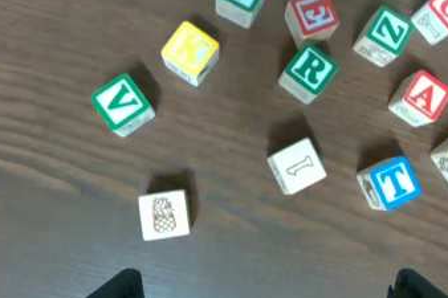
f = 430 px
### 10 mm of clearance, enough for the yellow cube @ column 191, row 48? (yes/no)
no

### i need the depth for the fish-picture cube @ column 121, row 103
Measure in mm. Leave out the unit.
290

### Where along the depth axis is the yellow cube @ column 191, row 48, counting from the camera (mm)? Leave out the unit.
300

